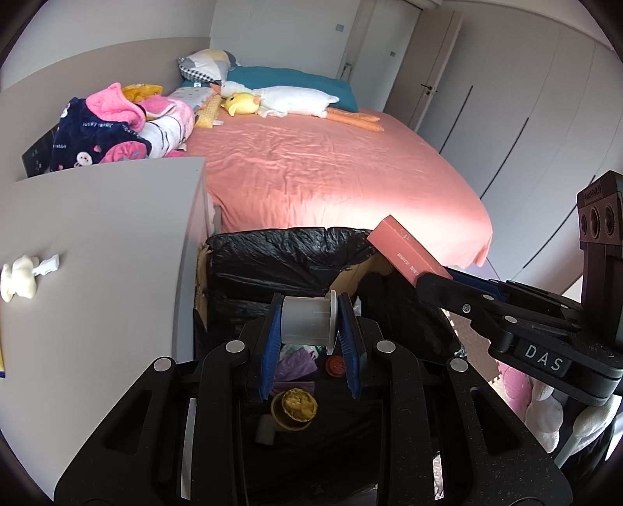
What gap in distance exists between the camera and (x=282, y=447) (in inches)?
11.95

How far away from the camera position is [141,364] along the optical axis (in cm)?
12.9

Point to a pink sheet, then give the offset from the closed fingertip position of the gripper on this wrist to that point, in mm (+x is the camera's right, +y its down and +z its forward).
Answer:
(331, 167), offset (78, -372, 845)

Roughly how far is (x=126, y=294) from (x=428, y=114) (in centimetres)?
294.7

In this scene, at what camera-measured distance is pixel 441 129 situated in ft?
6.777

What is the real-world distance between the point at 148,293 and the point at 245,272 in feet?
0.758

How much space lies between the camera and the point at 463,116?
5.783 feet

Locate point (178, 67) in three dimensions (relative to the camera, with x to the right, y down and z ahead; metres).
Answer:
(-0.927, -1.239, 1.106)

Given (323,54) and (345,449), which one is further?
(323,54)

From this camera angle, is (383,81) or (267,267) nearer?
(267,267)

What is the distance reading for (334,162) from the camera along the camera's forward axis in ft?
3.307

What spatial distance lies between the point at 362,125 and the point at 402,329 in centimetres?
142.6

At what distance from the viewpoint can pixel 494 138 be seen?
1.472 m

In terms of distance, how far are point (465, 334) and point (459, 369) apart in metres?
1.397

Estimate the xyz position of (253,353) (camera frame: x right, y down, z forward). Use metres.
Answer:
(-0.021, 0.038, 0.078)

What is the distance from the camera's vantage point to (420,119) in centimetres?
217.5

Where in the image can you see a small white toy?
[18,276]

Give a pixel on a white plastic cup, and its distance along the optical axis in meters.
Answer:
[306, 321], 0.104 meters

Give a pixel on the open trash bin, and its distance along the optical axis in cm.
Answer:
[288, 249], 39.4 cm

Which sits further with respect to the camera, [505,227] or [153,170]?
[505,227]

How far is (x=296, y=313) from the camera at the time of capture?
0.106 meters
